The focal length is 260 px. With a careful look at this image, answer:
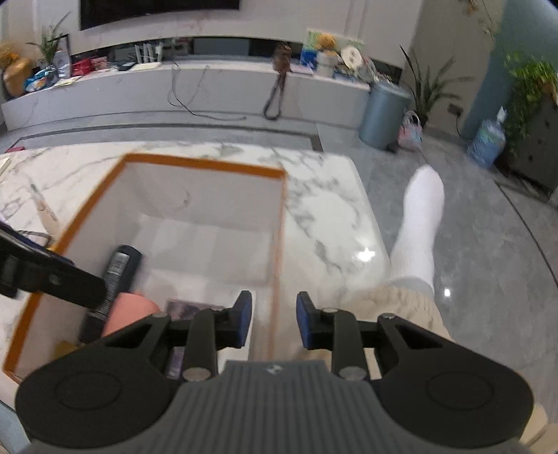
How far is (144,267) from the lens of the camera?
1.042ft

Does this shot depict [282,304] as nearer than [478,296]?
Yes

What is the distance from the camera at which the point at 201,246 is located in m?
0.353

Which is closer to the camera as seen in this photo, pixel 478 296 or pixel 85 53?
pixel 478 296

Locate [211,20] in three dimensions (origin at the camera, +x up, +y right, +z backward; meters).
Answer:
(1.348, -0.432, -1.299)

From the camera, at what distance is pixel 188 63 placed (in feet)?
4.641

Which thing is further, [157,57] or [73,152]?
[157,57]

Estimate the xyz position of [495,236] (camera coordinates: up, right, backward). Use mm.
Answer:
(-43, 1246, -1155)

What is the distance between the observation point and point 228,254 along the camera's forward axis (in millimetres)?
350

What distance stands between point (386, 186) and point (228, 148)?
38.42 inches

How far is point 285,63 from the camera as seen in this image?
1.393m

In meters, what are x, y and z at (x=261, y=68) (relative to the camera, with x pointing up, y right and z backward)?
(0.988, -0.107, -1.447)

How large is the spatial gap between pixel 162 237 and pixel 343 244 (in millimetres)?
266

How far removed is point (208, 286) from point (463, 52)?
229.9 cm

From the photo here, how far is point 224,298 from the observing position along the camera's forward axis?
1.007ft

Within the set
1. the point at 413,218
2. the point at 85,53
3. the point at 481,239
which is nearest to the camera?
the point at 413,218

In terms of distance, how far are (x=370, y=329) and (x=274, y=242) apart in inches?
11.19

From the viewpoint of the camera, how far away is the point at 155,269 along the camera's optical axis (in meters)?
0.318

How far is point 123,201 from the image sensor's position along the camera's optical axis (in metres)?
0.313

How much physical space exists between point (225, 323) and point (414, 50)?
6.874ft

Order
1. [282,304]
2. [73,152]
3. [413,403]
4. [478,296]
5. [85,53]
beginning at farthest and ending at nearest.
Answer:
[85,53] → [478,296] → [73,152] → [282,304] → [413,403]

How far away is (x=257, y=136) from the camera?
55.45 inches

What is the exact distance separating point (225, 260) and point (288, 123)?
1419mm
